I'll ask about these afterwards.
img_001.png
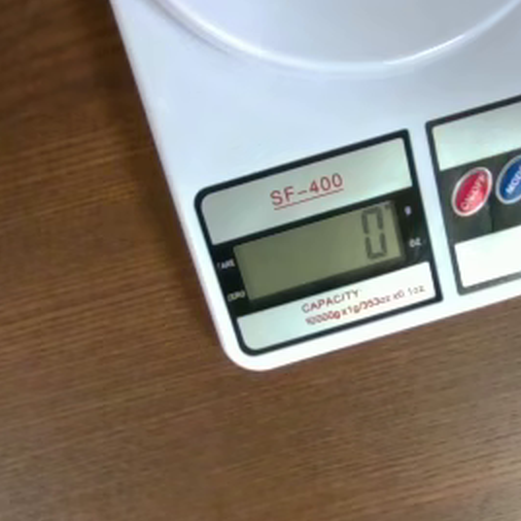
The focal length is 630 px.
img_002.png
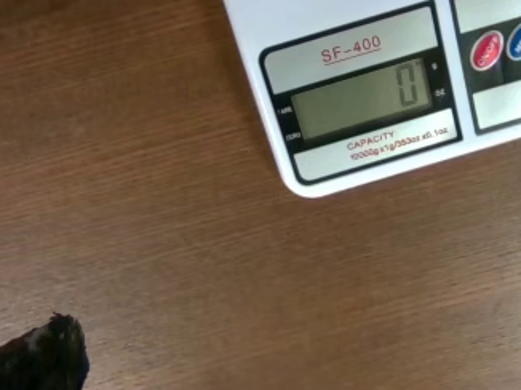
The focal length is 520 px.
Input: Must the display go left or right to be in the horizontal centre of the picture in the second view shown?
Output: left
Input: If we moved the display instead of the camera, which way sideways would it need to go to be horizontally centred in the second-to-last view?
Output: left
